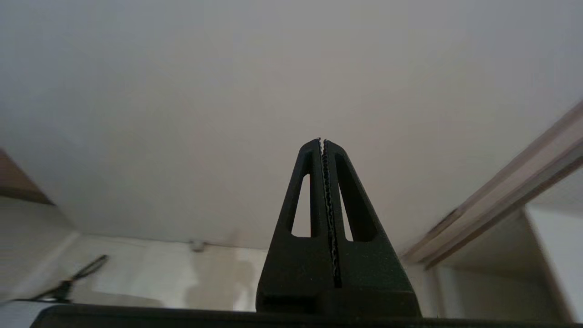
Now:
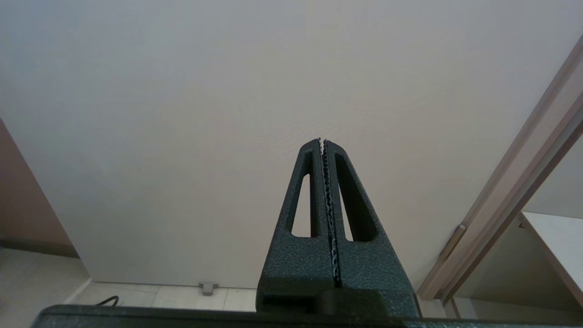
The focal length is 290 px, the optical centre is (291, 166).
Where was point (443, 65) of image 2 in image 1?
[482, 54]
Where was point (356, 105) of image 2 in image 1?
[366, 91]
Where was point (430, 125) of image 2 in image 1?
[449, 118]
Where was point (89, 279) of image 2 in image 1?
[76, 231]
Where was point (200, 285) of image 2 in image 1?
[190, 242]
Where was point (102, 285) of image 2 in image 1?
[90, 237]
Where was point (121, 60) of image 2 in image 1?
[70, 19]
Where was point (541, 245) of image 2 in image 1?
[536, 244]
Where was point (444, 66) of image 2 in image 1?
[483, 55]
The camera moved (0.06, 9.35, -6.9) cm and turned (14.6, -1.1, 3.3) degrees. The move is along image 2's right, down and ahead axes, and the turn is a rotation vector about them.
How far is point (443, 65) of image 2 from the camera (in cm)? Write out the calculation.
Match in image 1: (482, 54)
Lens distortion: small
With the camera's turn undone = (482, 54) rotated by (-14.6, 1.1, -3.3) degrees = (473, 122)
Disparity in y = 122 - 65 = 57 px
Pixels from centre = 122 - 166 = -44 px
Depth = (focal length * move down - pixels from centre * move ahead) / disparity = (290 * 9.35 - (-44) * (-6.9)) / 57 = (2711.5 - 303.6) / 57 = 2407.9 / 57 = 42.2 cm
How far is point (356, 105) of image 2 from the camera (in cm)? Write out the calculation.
Match in image 1: (366, 91)
Lens distortion: small
With the camera's turn undone = (366, 91) rotated by (-14.6, 1.1, -3.3) degrees = (367, 162)
Disparity in y = 162 - 105 = 57 px
Pixels from centre = 162 - 166 = -4 px
Depth = (focal length * move down - pixels from centre * move ahead) / disparity = (290 * 9.35 - (-4) * (-6.9)) / 57 = (2711.5 - 27.6) / 57 = 2683.9 / 57 = 47.1 cm
